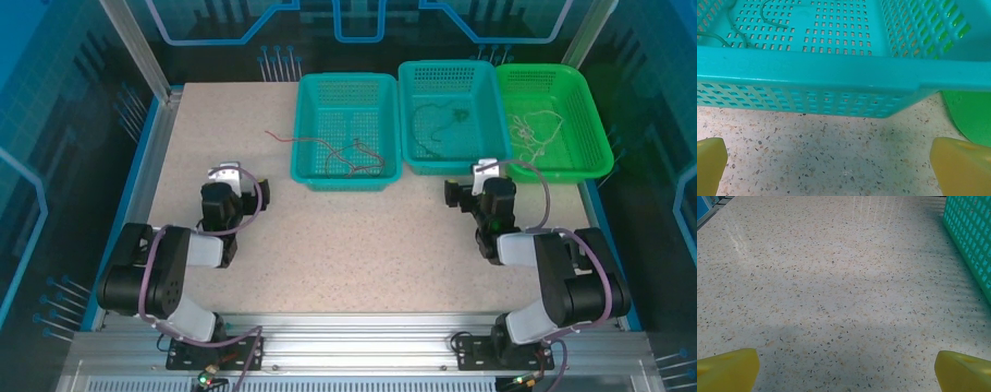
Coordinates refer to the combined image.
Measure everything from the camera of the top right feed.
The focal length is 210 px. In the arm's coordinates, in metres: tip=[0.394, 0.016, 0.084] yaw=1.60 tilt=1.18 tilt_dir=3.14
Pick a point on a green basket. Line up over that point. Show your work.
Green basket: pixel (971, 117)
Going straight down, the gripper lands at: (819, 186)
Gap right in the image: about 0.113 m
Gap up in the image: about 0.041 m
Image right, in the arm's axes = (cos(yaw), sin(yaw)) = (cos(1.60), sin(1.60)) = (-0.029, 1.000)
Image up, in the arm's axes = (-sin(yaw), cos(yaw)) = (-1.000, -0.029)
Move = gap right * image right + gap up * image up = 0.113 * (-0.029, 1.000) + 0.041 * (-1.000, -0.029) = (-0.044, 0.112) m
New position = tip + move = (0.394, 0.016) + (-0.044, 0.112) = (0.350, 0.128) m
Distance to move = sqrt((-0.044)^2 + 0.112^2) = 0.120 m
Lined up already (within 0.02 m)? 0.120 >= 0.02, so no
